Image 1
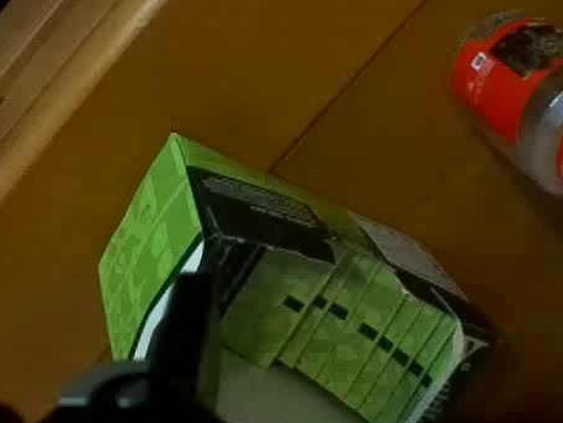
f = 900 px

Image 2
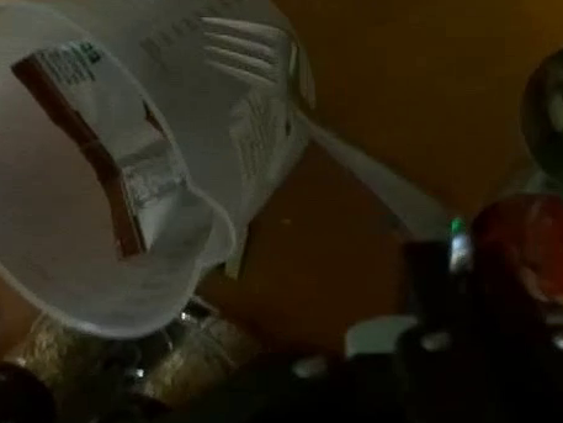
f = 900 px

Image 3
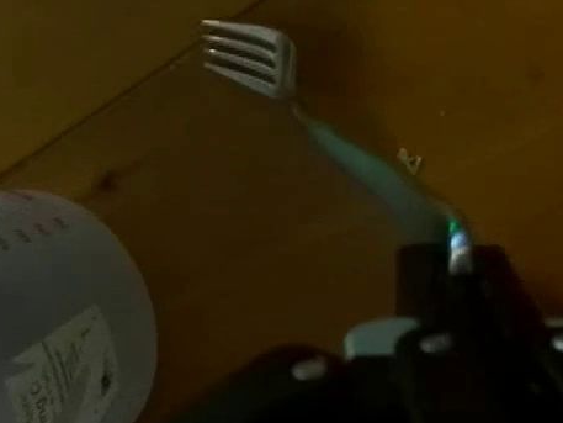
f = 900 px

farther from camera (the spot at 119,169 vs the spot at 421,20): spot at 119,169
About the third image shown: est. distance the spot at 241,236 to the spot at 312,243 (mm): 28
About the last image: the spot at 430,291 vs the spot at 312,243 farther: spot at 312,243
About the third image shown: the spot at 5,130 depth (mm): 373
